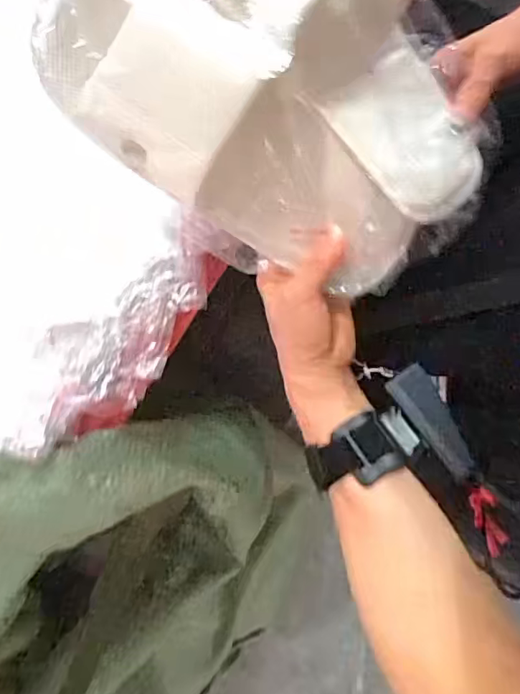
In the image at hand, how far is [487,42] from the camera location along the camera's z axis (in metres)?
0.330

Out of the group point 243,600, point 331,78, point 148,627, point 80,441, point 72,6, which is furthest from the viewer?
point 243,600

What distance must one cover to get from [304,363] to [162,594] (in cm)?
47.1

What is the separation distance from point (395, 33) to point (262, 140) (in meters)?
0.142

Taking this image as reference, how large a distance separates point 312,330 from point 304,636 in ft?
2.462

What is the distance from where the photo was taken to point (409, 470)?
34.1cm

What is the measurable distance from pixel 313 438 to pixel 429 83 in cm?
25.3

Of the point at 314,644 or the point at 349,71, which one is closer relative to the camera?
the point at 349,71

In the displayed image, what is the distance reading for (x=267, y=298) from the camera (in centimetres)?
36.4

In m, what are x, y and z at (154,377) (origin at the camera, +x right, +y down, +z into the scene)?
(-0.082, 0.016, 0.431)

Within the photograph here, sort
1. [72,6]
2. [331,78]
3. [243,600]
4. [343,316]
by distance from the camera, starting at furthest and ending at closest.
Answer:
1. [243,600]
2. [343,316]
3. [331,78]
4. [72,6]

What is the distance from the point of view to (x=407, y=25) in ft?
1.092

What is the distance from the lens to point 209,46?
0.872 feet

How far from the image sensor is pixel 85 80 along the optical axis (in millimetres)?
273

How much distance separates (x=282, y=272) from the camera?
1.189 ft

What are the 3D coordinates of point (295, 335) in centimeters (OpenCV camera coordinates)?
(2.4, -1.3, 35.4)

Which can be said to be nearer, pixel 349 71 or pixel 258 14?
pixel 258 14

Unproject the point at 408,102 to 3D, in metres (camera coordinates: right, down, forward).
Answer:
(0.103, -0.168, 0.328)

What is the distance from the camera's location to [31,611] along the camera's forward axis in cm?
59.0

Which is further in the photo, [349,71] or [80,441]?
[80,441]

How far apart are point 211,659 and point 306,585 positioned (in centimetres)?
16.7

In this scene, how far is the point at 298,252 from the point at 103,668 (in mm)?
526

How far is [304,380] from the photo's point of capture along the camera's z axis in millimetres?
357
